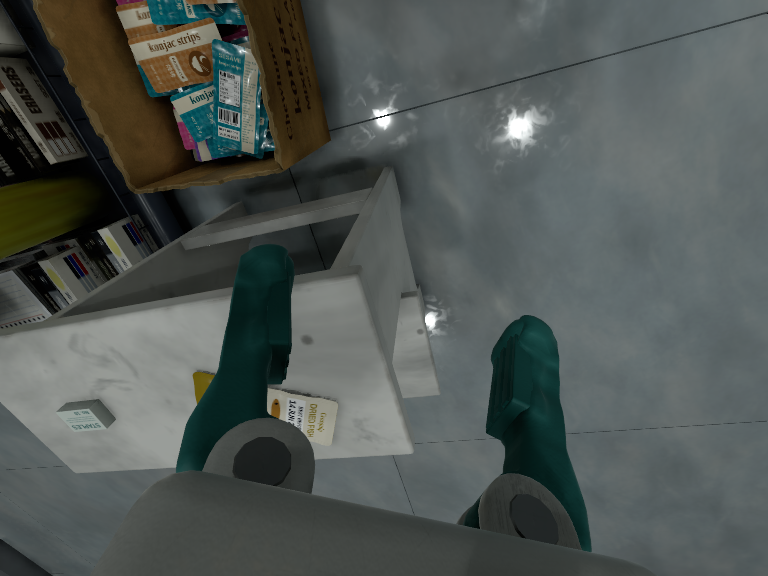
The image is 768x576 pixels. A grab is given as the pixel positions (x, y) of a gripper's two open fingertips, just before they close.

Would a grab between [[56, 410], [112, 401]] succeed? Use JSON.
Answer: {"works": true}

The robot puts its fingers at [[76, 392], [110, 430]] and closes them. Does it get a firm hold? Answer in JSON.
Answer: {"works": true}

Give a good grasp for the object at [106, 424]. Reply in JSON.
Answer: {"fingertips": [[72, 393], [105, 430]]}

